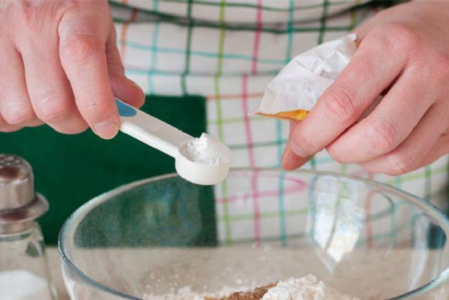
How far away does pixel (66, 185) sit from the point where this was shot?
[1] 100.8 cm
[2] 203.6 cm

1

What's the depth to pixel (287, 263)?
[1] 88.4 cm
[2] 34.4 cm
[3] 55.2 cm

1

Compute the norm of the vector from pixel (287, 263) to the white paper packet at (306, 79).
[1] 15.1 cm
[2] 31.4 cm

1

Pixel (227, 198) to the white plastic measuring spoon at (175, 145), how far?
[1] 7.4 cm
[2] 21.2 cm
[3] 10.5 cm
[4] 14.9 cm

4

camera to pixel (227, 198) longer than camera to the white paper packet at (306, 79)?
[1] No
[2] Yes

2

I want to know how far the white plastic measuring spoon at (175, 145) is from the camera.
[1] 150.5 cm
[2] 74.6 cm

2

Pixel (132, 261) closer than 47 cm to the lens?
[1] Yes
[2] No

2

